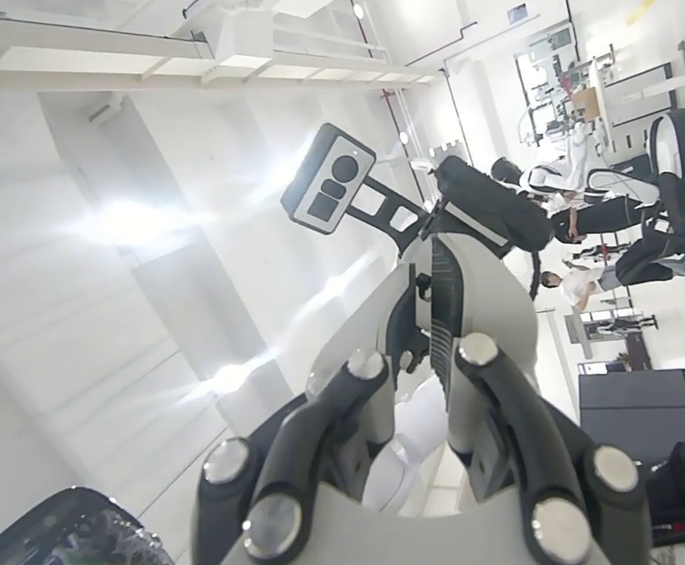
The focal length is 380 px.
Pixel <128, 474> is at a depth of 4.62 m.
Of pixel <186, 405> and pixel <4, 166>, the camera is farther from pixel <186, 405>.
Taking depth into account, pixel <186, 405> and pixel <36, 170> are 2.83 m apart.
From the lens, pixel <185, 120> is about 4.83 m away.
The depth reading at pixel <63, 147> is 4.49 m.
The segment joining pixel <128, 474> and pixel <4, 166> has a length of 3.25 m.
